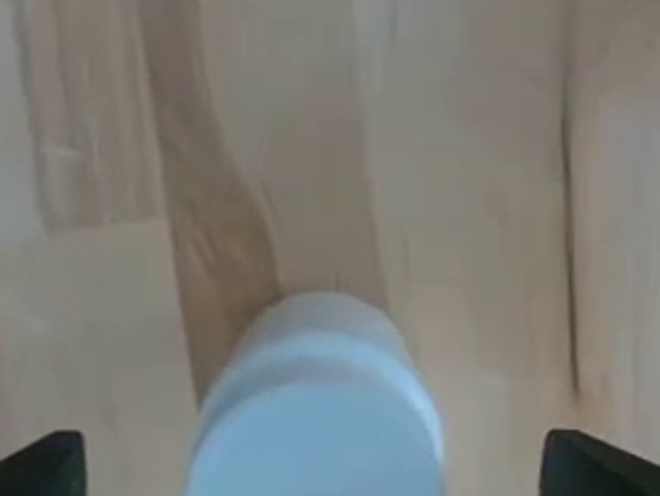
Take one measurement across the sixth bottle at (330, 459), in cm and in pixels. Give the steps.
Real size ≈ 3.2 cm
Endpoints: (192, 459), (442, 459)
Size in pixels = 442 − 192 = 250 px
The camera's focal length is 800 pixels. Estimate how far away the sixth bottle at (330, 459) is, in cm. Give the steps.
Distance from the camera = focal length × real size / size in pixels = 800 × 3.2 / 250 = 10.2 cm
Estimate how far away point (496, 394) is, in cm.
17.1
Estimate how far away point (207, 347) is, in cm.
17.5
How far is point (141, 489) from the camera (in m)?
0.183
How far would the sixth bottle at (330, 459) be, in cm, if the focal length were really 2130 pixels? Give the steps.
Distance from the camera = focal length × real size / size in pixels = 2130 × 3.2 / 250 = 27.3 cm
